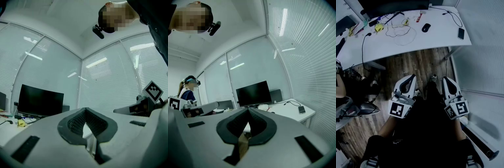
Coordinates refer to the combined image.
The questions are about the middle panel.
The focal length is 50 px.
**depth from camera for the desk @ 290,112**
0.48 m

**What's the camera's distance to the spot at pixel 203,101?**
1.59 m

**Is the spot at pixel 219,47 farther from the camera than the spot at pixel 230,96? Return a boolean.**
True

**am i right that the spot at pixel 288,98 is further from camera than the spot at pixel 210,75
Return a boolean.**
False

